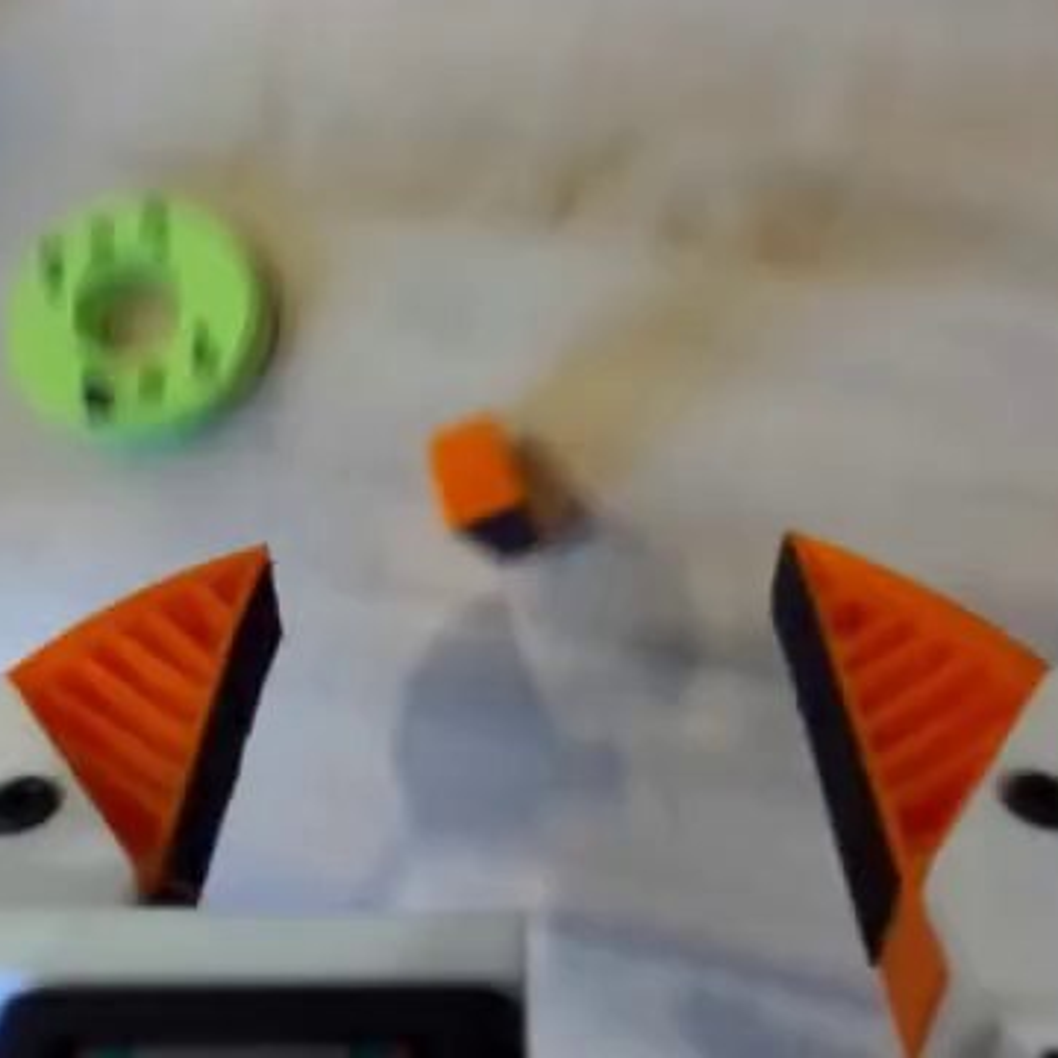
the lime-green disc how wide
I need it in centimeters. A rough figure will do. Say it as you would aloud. nine centimetres
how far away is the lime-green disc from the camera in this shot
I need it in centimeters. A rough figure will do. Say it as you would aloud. thirty-seven centimetres
